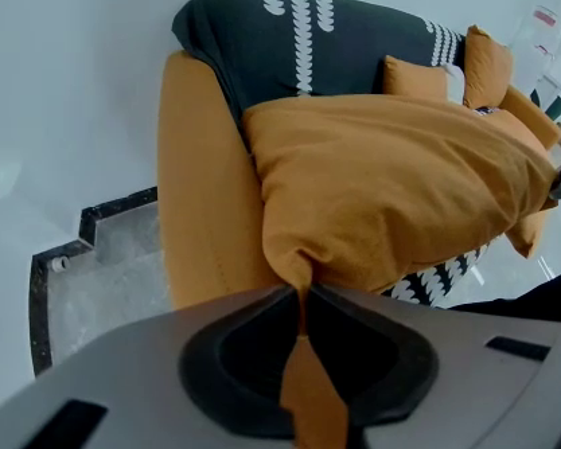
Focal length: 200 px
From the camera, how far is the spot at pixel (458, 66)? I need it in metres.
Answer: 0.517 m
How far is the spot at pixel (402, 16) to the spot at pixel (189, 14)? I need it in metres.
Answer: 0.631 m
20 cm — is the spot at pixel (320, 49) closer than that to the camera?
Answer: no
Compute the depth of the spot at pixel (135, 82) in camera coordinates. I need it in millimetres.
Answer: 361 mm
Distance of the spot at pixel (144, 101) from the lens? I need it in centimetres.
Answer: 41.4 cm
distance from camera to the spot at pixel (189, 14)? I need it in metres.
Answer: 0.253 m
